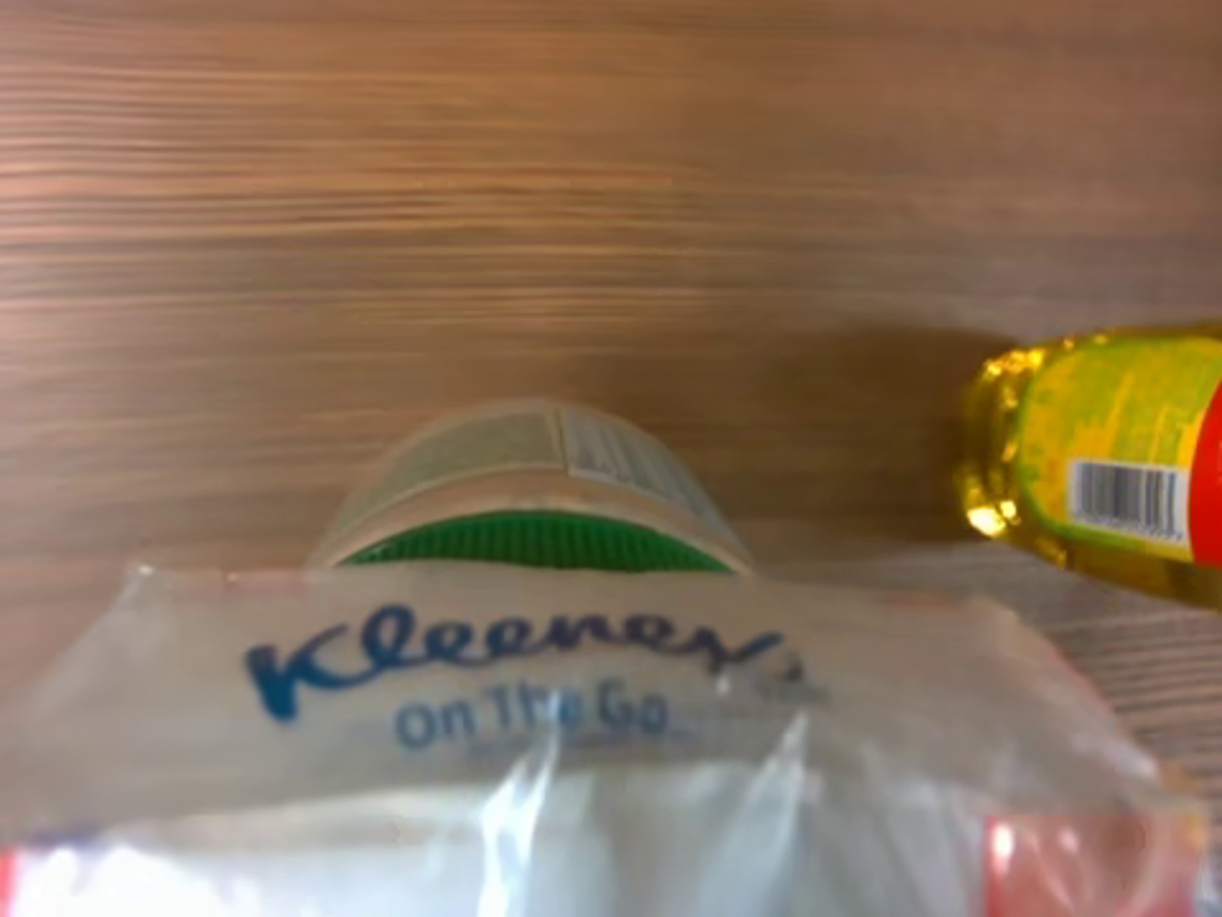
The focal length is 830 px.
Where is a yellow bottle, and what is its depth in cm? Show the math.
Location: (1159, 467)
Edge pixels: (1152, 591), (1185, 328)
Apparent size = sqrt((1185 - 1152)^2 + (591 - 328)^2) = 265 px
Real size ≈ 6.0 cm
Distance from the camera = focal length * real size / apparent size = 830 * 6.0 / 265 = 18.8 cm
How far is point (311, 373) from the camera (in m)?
0.21
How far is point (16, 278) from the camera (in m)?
0.20
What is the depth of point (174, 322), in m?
0.21
